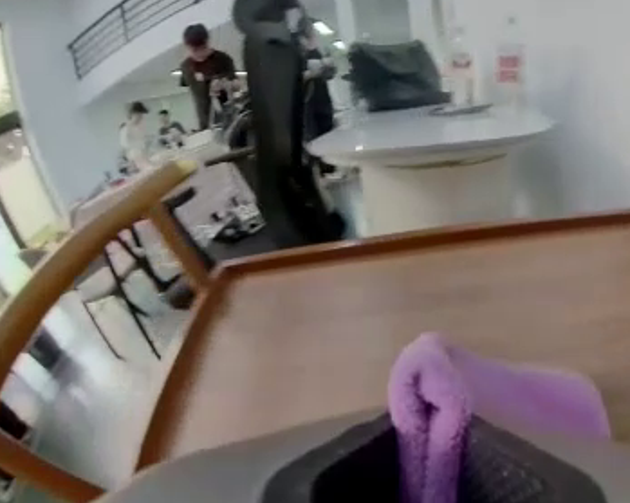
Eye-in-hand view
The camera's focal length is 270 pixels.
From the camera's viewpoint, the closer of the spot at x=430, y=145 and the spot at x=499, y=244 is the spot at x=499, y=244.
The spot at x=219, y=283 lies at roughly twenty-nine centimetres from the camera.
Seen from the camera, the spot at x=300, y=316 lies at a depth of twenty-one centimetres.
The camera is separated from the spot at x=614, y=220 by sixteen centimetres.
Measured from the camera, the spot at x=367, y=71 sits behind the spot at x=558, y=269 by sixty centimetres.
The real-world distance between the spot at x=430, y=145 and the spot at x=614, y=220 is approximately twenty-two centimetres.
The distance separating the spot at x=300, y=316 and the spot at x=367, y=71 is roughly eighty-two centimetres.
